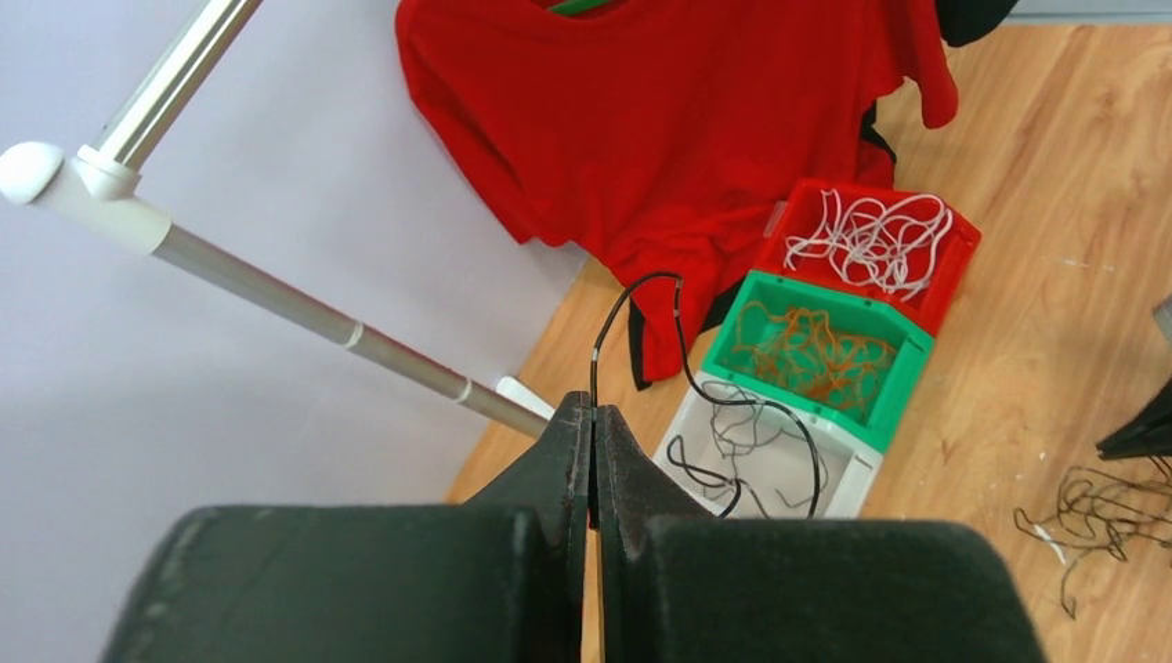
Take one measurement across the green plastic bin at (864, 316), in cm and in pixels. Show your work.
Physical size ≈ 18.4 cm
Edges: (731, 308), (912, 392)
Size in the image = √((912 - 731)² + (392 - 308)²) = 200 px
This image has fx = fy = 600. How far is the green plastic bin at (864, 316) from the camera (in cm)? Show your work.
Depth = focal length · physical size / size in the image = 600 · 18.4 / 200 = 55.2 cm
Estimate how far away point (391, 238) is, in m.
0.62
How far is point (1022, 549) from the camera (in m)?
0.48
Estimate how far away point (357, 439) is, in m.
0.67
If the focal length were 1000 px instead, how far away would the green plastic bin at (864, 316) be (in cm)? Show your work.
Depth = focal length · physical size / size in the image = 1000 · 18.4 / 200 = 92.0 cm
